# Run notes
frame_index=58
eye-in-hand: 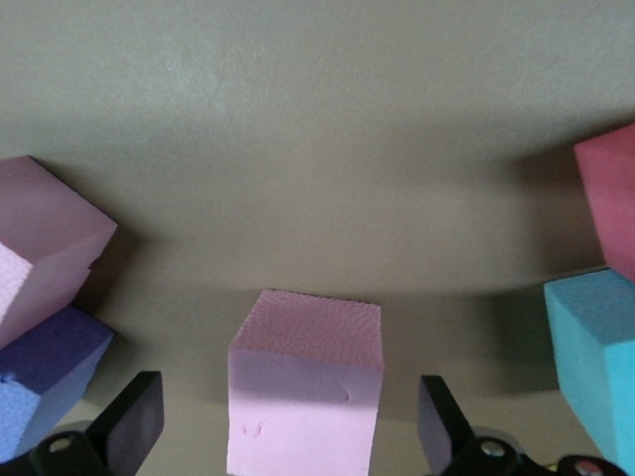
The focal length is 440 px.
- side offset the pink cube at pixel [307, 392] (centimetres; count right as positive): 0.6
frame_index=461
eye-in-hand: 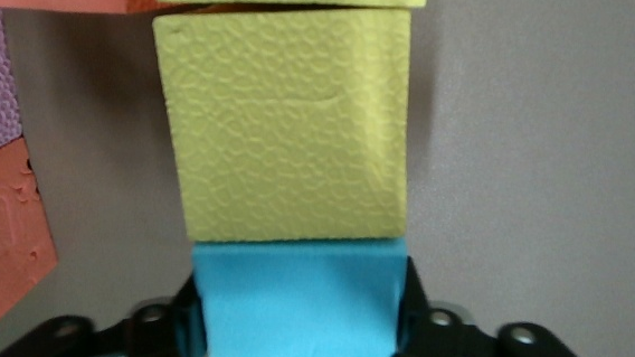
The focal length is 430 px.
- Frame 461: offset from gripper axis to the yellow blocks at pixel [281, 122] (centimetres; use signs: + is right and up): -0.3, 6.8
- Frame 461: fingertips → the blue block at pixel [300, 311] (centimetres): 3.9
